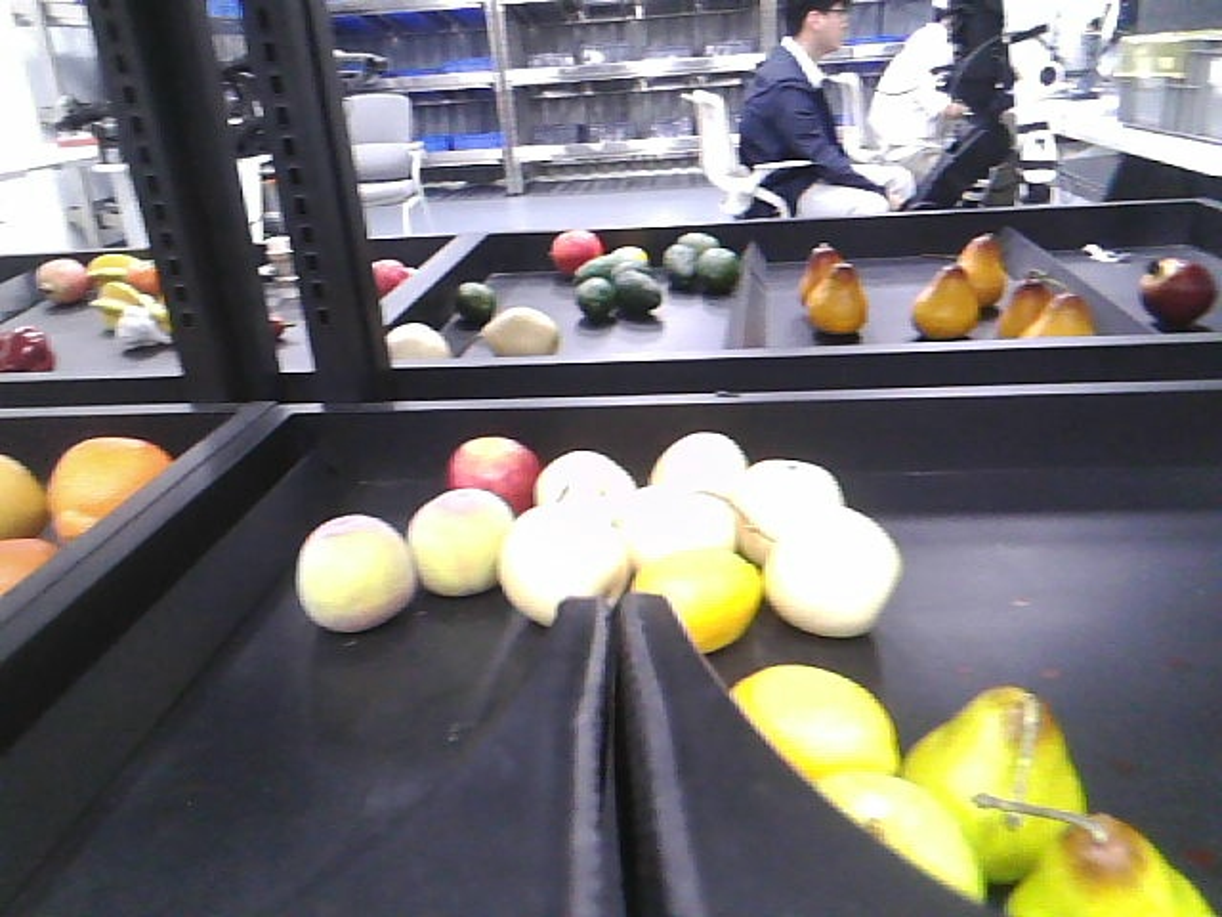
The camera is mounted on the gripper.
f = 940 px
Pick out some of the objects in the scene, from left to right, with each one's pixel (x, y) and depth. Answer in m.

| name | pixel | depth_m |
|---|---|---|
| red apple | [60, 279] | 1.586 |
| orange fruit | [92, 478] | 0.735 |
| red apple | [505, 467] | 0.736 |
| red apple | [569, 249] | 1.511 |
| yellow lemon | [715, 595] | 0.573 |
| yellow lemon | [821, 723] | 0.446 |
| orange pear | [823, 258] | 1.224 |
| orange pear | [839, 304] | 1.146 |
| orange pear | [948, 306] | 1.111 |
| orange pear | [982, 260] | 1.197 |
| green yellow pear | [1007, 742] | 0.397 |
| orange pear | [1032, 297] | 1.014 |
| orange pear | [1066, 314] | 0.958 |
| green yellow pear | [1096, 864] | 0.328 |
| red apple | [1177, 293] | 1.084 |

